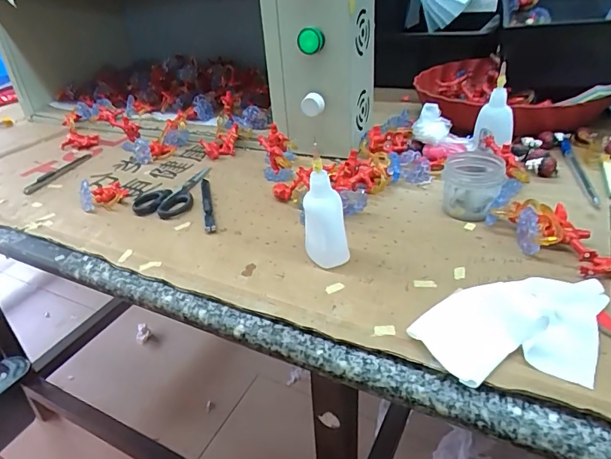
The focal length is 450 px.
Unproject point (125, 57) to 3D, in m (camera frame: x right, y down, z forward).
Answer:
(-0.406, -0.388, 0.985)

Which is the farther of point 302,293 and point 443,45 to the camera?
point 443,45

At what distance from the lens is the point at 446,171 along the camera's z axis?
1.459 feet

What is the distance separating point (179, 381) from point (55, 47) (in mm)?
897

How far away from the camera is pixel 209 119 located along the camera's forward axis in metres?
0.706

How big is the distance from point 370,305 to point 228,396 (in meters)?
0.966

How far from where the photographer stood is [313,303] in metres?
0.338

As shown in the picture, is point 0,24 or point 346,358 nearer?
point 346,358

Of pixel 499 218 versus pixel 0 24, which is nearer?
pixel 499 218

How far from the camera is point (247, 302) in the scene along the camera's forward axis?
1.129ft

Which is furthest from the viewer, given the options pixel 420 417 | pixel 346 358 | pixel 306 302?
pixel 420 417

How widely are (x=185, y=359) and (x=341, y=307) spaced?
1.098 metres

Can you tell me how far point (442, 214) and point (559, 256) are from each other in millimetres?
105

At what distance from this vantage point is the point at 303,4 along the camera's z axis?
547 mm

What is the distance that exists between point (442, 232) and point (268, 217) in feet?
0.549

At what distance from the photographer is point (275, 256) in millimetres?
397

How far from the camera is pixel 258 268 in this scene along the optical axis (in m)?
0.380

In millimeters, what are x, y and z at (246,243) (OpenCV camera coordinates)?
(-56, 13, 420)

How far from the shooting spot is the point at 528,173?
0.495 meters

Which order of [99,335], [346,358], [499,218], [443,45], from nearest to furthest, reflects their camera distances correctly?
[346,358] < [499,218] < [443,45] < [99,335]

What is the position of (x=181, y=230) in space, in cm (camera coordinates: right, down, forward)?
(-12.7, 0.1, 45.1)

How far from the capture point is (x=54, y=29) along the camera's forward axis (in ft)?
2.869

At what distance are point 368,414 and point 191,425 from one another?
448 millimetres
